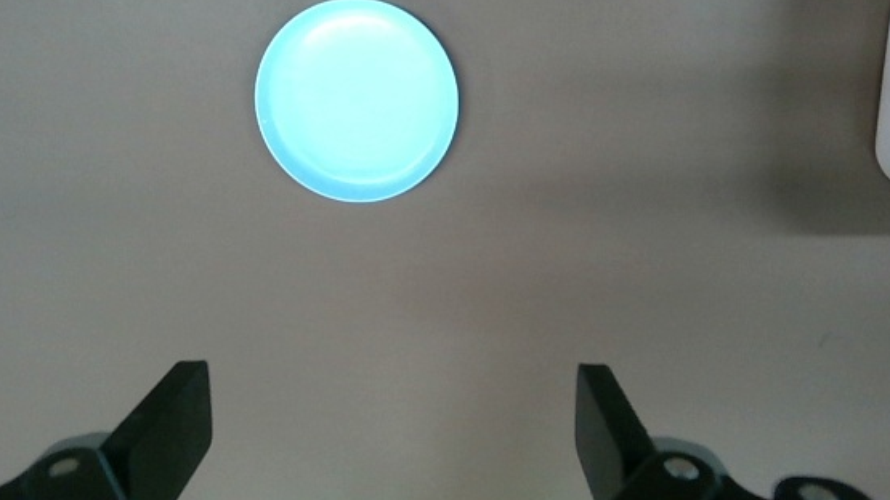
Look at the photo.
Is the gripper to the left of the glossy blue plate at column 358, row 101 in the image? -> no
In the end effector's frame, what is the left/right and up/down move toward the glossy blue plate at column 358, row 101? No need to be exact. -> 6cm to the left; 8cm up
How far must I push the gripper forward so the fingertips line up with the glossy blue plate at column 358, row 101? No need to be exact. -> 42cm
